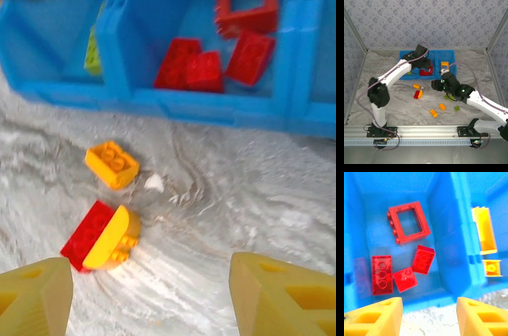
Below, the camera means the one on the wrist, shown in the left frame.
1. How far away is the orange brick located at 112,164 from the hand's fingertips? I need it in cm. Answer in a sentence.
The separation between the fingertips and the orange brick located at 112,164 measures 23.0 cm.
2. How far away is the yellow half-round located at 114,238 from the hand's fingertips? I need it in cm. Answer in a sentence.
The separation between the fingertips and the yellow half-round located at 114,238 measures 20.0 cm.
